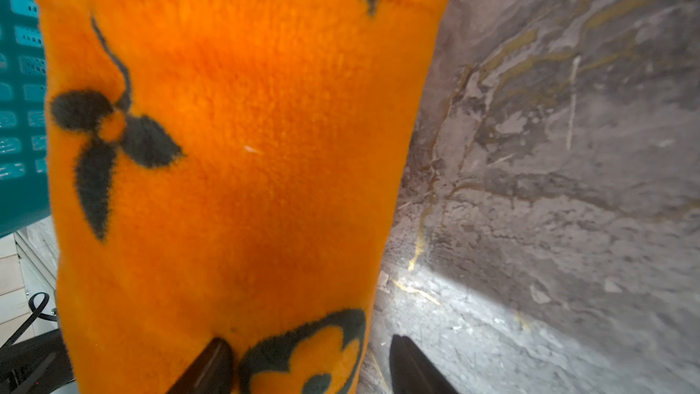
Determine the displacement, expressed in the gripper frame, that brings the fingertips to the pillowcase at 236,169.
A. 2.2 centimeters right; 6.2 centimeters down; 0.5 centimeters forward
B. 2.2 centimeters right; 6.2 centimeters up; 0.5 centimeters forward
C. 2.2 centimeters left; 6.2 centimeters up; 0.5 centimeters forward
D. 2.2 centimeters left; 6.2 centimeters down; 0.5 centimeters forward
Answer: C. 2.2 centimeters left; 6.2 centimeters up; 0.5 centimeters forward
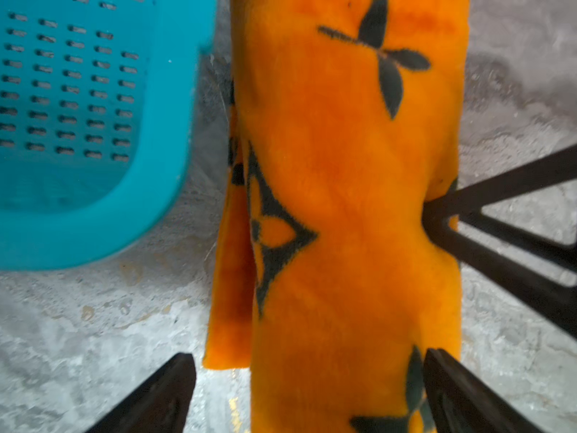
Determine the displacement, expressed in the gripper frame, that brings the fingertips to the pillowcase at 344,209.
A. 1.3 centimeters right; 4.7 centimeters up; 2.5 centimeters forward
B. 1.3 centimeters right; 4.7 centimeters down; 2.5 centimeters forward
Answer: A. 1.3 centimeters right; 4.7 centimeters up; 2.5 centimeters forward
